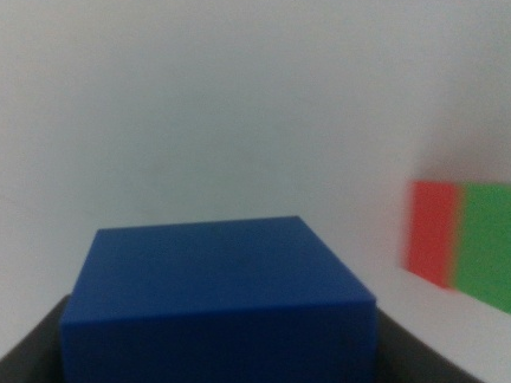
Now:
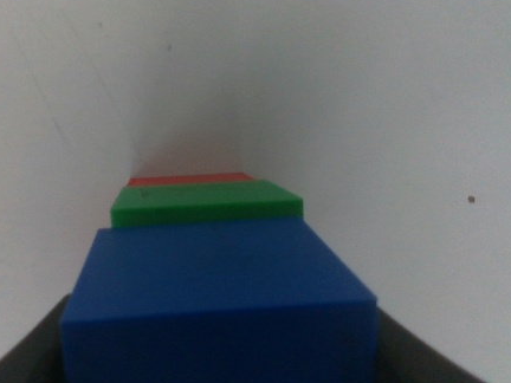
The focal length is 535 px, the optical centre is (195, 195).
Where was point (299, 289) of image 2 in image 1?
on the gripper
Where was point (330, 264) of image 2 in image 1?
on the gripper
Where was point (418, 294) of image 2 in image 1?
out of view
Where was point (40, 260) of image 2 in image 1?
[348, 246]
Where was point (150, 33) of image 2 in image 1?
[456, 74]
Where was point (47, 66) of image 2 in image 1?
[376, 94]
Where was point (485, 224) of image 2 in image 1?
out of view
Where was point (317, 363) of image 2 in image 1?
on the gripper
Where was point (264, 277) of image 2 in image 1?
on the gripper
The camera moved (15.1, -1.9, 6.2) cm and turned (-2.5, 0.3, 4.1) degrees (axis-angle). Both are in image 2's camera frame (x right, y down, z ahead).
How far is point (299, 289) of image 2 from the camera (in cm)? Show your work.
Same point in image 1: it moves with the camera, so can't triangulate
Depth: about 10.7 cm
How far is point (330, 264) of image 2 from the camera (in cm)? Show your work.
Same point in image 1: it moves with the camera, so can't triangulate
Depth: about 12.1 cm
